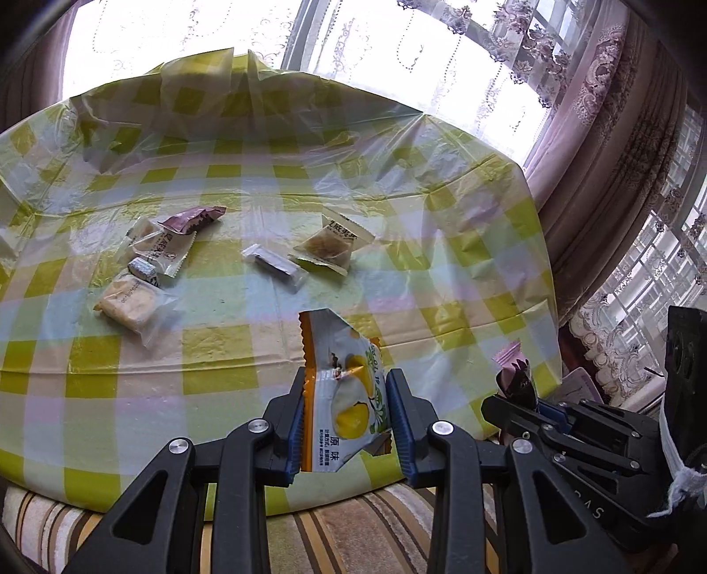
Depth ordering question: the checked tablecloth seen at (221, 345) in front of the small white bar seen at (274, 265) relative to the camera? yes
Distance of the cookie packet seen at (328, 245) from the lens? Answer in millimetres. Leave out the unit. 273
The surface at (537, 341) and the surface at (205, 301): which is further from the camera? surface at (537, 341)
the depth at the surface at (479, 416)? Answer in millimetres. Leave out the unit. 210
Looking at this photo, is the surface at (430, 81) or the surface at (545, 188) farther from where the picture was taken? surface at (545, 188)
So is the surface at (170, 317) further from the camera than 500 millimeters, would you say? no
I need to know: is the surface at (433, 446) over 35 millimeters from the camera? yes
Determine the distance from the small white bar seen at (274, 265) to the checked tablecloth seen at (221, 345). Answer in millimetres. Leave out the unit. 90
